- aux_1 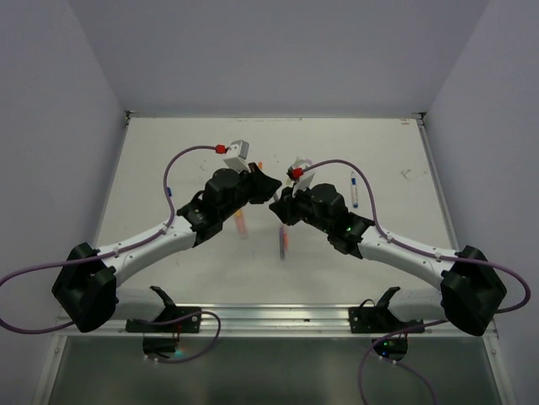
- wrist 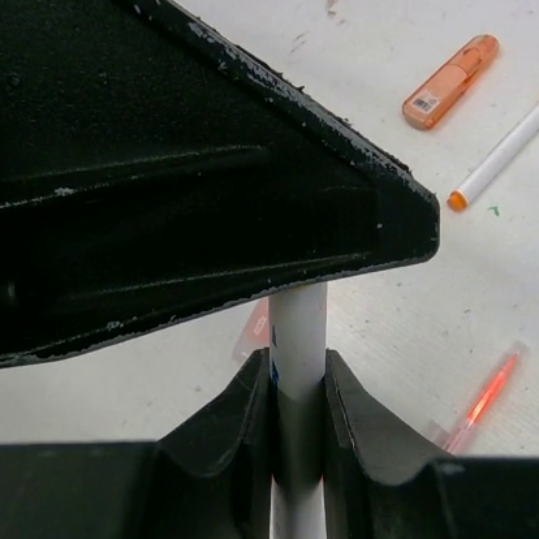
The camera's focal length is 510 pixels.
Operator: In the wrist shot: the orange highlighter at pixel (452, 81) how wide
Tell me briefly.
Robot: About 1.0 inches.
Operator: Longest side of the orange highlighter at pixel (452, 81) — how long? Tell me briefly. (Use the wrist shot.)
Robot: I'd say 3.4 inches.
